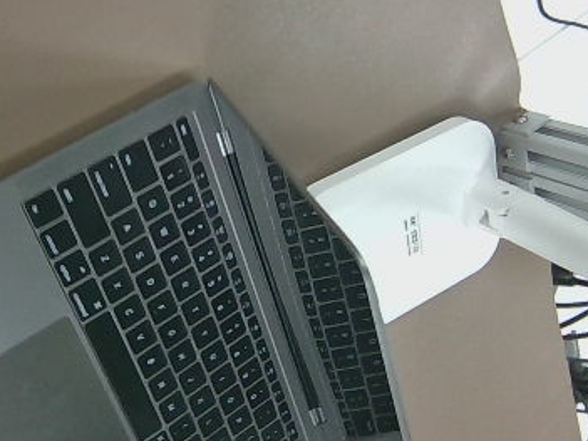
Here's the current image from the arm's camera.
Taking depth into account, the spot at pixel 44,170 and the spot at pixel 114,37 are 3.0 inches apart.
A straight line from the spot at pixel 260,415 to the spot at pixel 170,431 would be 2.7 inches long.
The range from the camera to the spot at pixel 44,170 is 15.1 inches.
From the lens, the spot at pixel 441,409 is about 25.8 inches away.
The depth of the spot at pixel 260,415 is 20.7 inches.
The camera sees the spot at pixel 114,37 at a depth of 15.3 inches.
